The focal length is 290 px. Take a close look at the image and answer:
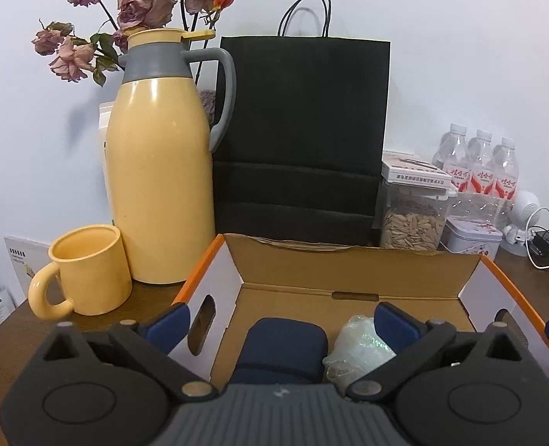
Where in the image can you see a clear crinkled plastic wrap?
(356, 348)

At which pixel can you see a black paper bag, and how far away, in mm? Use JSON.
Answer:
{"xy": [300, 138], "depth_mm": 408}

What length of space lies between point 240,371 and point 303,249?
0.156 meters

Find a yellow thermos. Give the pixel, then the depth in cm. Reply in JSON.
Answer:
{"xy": [160, 176], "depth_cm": 30.1}

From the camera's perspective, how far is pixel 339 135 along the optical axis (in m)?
0.393

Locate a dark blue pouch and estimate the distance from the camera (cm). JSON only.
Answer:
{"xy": [284, 346], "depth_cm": 22.4}

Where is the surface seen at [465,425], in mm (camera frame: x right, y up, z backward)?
(38, -40, -37)

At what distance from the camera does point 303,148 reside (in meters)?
0.412

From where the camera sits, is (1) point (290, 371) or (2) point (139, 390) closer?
(2) point (139, 390)

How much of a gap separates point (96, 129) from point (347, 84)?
0.553 m

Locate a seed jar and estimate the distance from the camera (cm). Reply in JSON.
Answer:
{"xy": [414, 222], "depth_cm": 40.4}

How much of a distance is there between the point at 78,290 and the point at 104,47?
39.7cm

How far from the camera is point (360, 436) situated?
0.041 m

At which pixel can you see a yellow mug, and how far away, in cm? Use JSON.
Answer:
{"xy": [87, 268], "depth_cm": 25.8}

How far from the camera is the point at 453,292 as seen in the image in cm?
31.8

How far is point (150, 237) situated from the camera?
31.9 centimetres

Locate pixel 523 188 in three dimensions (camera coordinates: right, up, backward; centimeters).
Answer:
(54.7, 8.2, -46.0)

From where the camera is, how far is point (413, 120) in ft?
1.526

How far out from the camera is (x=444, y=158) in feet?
1.464

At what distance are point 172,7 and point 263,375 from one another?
448 mm

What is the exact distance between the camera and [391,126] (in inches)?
18.78

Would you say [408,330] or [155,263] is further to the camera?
[155,263]

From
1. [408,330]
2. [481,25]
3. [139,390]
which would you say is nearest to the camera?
[139,390]
